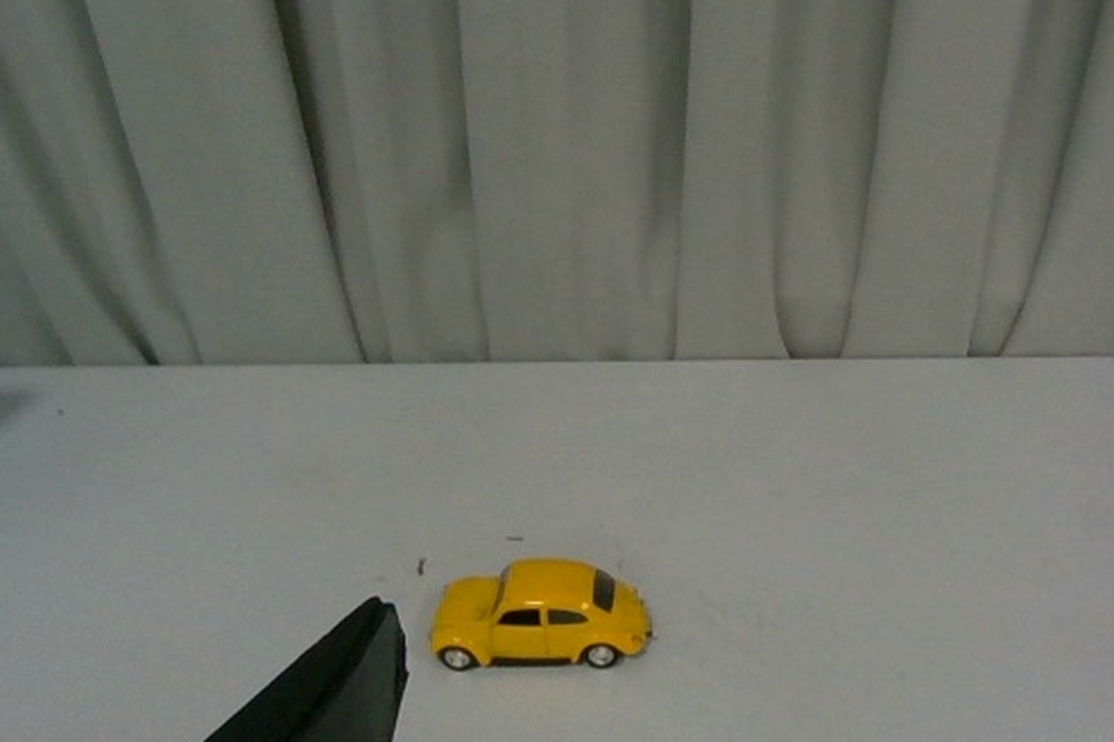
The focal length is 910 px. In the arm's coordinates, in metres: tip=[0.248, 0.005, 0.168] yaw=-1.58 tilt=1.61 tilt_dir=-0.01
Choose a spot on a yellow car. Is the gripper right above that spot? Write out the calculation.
Yellow car: at (542, 616)
Spot straight below the gripper: below the image
Gap right in the image ≈ -0.061 m
Gap up in the image ≈ 0.232 m
Image right, in the arm's axes = (cos(yaw), sin(yaw)) = (cos(-1.58), sin(-1.58)) = (-0.009, -1.000)
Image up, in the arm's axes = (-sin(yaw), cos(yaw)) = (1.000, -0.009)
Move = gap right * image right + gap up * image up = -0.061 * (-0.009, -1.000) + 0.232 * (1.000, -0.009) = (0.233, 0.059) m
New position = tip + move = (0.248, 0.005) + (0.233, 0.059) = (0.481, 0.064) m
Length of the move = sqrt(0.233^2 + 0.059^2) = 0.240 m
Lined up (within 0.02 m)? 0.240 >= 0.02, so no
